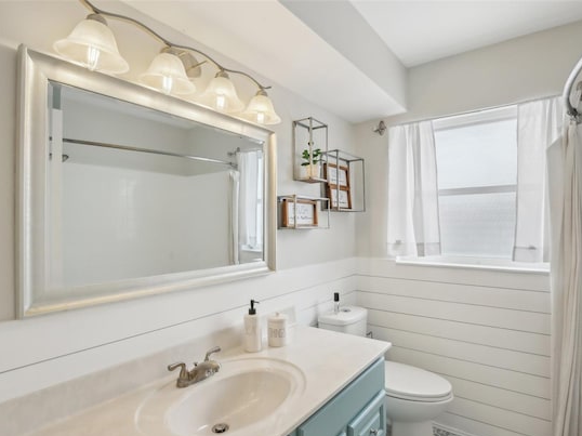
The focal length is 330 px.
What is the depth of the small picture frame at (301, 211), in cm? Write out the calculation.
Edge pixels: (280, 212), (318, 212)
Real size ≈ 21.5 cm
Size in the image = 318 - 280 = 38 px
Distance = focal length · real size / size in the image = 330 · 21.5 / 38 = 186.7 cm
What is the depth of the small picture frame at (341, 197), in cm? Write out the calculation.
Edge pixels: (340, 186), (340, 210)
Real size ≈ 16.2 cm
Size in the image = 210 - 186 = 24 px
Distance = focal length · real size / size in the image = 330 · 16.2 / 24 = 222.8 cm
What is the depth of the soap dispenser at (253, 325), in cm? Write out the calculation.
Edge pixels: (253, 298), (252, 352)
Real size ≈ 22.8 cm
Size in the image = √((253 - 252)² + (352 - 298)²) = 54 px
Distance = focal length · real size / size in the image = 330 · 22.8 / 54 = 139.3 cm
